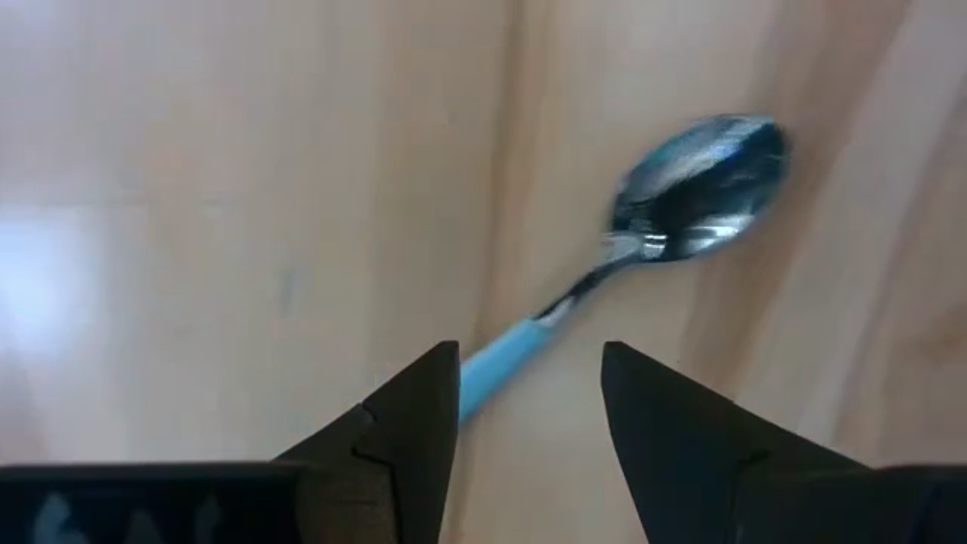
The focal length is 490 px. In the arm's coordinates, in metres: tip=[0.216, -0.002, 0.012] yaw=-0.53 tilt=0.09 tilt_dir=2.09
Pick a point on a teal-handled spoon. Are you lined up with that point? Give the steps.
Teal-handled spoon: at (635, 259)
Spot straight below the gripper: (532, 313)
Offset right in the image ≈ 0.026 m
Offset up in the image ≈ 0.017 m
Image right, in the arm's axes = (cos(yaw), sin(yaw)) = (cos(-0.53), sin(-0.53)) = (0.863, -0.506)
Image up, in the arm's axes = (-sin(yaw), cos(yaw)) = (0.506, 0.863)
Move = offset right × image right + offset up × image up = 0.026 × (0.863, -0.506) + 0.017 × (0.506, 0.863) = (0.031, 0.002) m
Goal = tip + move = (0.216, -0.002) + (0.031, 0.002) = (0.247, 0.000) m
Length of the move = √(0.031² + 0.002²) = 0.031 m
Lined up (within 0.02 m)? 0.031 ≥ 0.02, so no
